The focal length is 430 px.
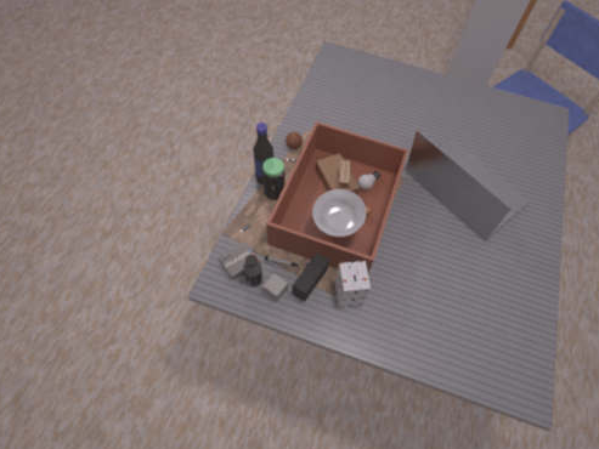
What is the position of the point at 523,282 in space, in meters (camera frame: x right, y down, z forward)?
(0.646, 0.167, 1.225)

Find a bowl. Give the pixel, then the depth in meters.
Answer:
(339,212), 1.220 meters

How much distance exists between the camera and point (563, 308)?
2.10m

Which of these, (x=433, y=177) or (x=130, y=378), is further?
(x=130, y=378)

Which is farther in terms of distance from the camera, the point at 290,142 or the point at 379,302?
the point at 290,142

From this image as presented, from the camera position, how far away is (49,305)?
2045 millimetres

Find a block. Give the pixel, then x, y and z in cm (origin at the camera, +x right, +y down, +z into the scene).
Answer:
(275, 288), at (-6.4, 16.9, 114.7)

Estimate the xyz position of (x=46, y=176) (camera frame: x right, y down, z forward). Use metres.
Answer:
(-1.375, -0.262, 2.409)

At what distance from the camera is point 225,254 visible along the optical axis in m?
1.21

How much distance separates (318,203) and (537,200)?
738 millimetres

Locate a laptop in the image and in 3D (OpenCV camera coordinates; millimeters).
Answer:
(463, 185), at (461, -111, 1198)

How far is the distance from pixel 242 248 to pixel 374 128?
2.143 feet

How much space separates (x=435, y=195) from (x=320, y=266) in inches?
18.48

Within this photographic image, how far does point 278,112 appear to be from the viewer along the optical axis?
270.6 centimetres

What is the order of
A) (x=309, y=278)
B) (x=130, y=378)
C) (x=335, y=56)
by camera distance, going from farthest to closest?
1. (x=130, y=378)
2. (x=335, y=56)
3. (x=309, y=278)

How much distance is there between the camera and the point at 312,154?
143.2 cm

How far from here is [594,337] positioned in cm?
202.7

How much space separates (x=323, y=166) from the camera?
1.35 metres

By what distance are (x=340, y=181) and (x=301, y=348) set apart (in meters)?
0.99

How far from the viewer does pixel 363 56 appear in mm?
1698

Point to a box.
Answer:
(351,284)
